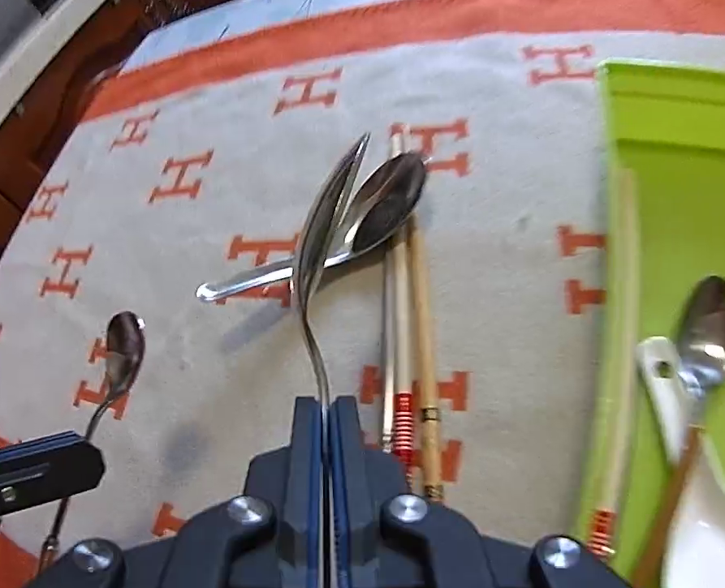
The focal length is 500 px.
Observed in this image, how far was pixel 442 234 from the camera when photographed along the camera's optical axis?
0.765 ft

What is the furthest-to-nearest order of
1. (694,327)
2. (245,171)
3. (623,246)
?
(245,171) > (623,246) > (694,327)

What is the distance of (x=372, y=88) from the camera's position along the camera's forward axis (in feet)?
1.006

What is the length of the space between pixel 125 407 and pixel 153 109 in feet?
0.931

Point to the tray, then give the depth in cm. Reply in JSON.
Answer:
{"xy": [703, 119], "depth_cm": 19.2}

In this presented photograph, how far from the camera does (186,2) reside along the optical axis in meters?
0.693

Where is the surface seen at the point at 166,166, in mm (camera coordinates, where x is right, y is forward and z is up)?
(-145, 340, 95)

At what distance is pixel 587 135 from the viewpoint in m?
0.235

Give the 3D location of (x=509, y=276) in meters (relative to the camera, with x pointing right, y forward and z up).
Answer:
(0.064, 0.211, 0.007)

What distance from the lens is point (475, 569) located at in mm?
65

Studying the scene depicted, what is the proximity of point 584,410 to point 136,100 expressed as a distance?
0.455m

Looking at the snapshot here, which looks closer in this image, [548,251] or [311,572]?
[311,572]

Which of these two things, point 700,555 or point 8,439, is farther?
point 8,439

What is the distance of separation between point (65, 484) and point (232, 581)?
110 millimetres

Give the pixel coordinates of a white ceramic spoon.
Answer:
(719, 567)

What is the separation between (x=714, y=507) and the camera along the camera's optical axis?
12.8cm

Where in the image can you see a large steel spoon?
[334, 216]

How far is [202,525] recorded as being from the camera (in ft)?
0.239

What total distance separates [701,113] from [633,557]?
20.0 centimetres

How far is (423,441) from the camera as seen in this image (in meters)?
0.182
